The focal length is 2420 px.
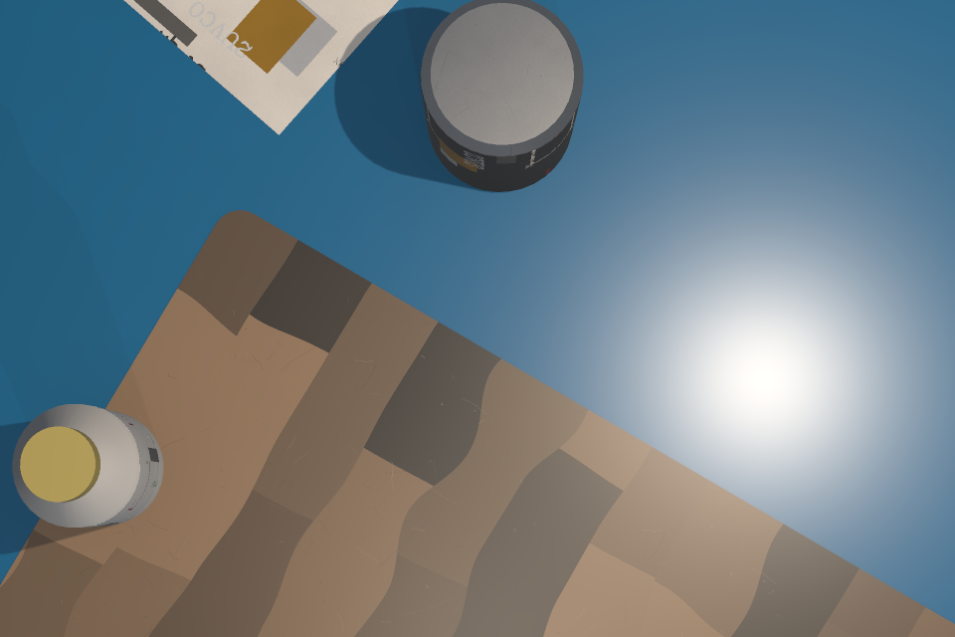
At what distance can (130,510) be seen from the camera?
103.7 centimetres

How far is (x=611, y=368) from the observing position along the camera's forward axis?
1.09 m

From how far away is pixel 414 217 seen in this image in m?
1.09

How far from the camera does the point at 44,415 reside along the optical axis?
99.6cm

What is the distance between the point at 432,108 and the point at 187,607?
262 mm

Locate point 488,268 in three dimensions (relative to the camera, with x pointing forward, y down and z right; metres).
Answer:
(1.092, -0.023, 0.005)

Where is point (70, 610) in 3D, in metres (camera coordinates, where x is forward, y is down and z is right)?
(1.080, 0.131, -0.182)

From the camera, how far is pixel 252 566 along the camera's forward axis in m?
1.08

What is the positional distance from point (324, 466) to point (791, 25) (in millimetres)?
291

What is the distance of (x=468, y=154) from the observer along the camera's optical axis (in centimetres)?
99.4

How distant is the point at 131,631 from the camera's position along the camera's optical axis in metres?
1.08

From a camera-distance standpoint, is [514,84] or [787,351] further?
[787,351]

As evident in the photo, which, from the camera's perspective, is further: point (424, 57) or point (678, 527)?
point (678, 527)

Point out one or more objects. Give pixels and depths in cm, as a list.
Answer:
- can [501, 93]: 97.5 cm

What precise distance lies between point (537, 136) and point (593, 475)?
18.3 cm

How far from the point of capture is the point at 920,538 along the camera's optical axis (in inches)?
42.61

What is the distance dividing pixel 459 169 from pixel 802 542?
22.7 cm
